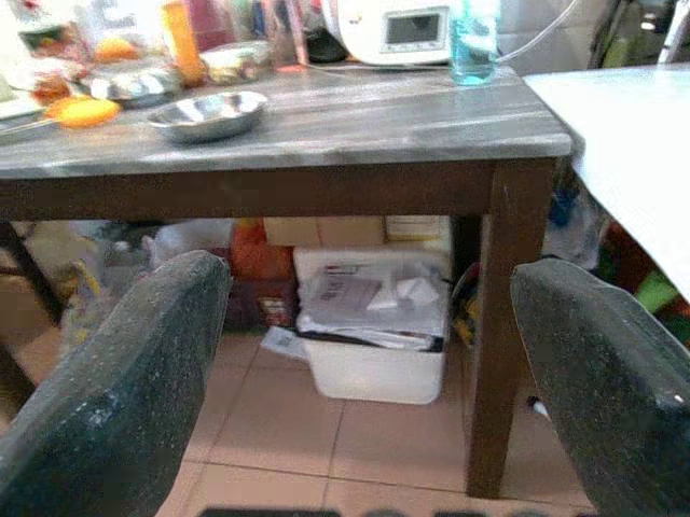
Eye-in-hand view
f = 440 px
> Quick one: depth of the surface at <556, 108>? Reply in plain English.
The distance between the lens and the surface at <556, 108> is 52.0 centimeters.
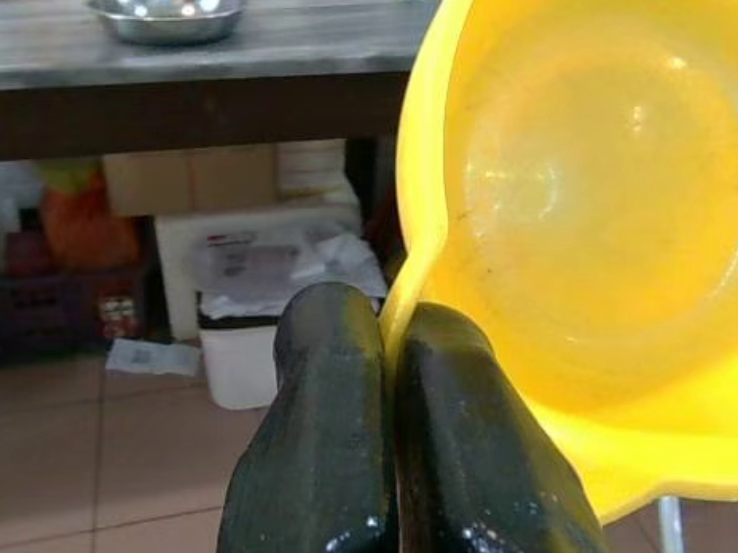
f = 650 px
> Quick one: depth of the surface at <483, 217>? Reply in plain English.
The distance between the lens and the surface at <483, 217> is 14.3 centimeters.
